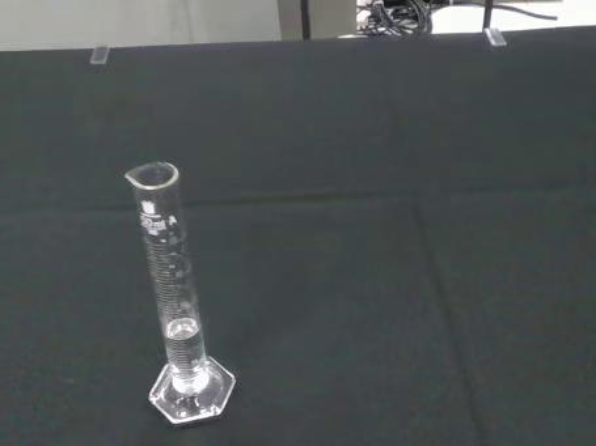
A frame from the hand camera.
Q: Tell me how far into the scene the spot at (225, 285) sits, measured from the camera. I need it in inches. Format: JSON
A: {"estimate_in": 26.8}
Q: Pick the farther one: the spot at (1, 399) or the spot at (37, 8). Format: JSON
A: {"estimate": "spot at (37, 8)"}
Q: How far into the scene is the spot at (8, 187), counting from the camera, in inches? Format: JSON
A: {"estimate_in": 31.4}
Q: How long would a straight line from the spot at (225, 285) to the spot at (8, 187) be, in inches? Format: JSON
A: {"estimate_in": 10.4}
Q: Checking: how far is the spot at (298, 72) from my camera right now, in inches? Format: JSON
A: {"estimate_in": 38.0}
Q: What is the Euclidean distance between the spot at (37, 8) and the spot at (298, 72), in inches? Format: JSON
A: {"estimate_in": 37.9}
